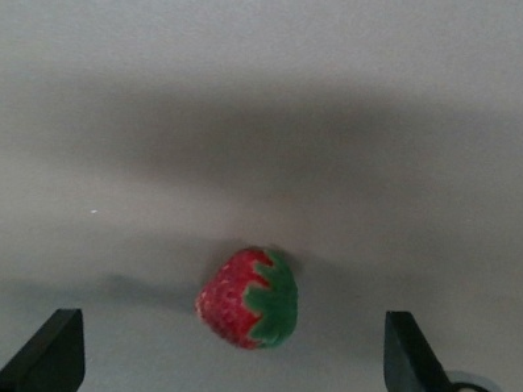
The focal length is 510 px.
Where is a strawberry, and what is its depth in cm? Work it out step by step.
Pixel: (247, 304)
Opposite edges: (222, 337), (287, 266)
Size in the image = √((287 − 222)² + (337 − 266)²) = 96 px
Physical size ≈ 2.9 cm
Depth = focal length × physical size / size in the image = 510 × 2.9 / 96 = 15.4 cm
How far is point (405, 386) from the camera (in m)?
0.13
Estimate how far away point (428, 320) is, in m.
0.19
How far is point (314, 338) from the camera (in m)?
0.19
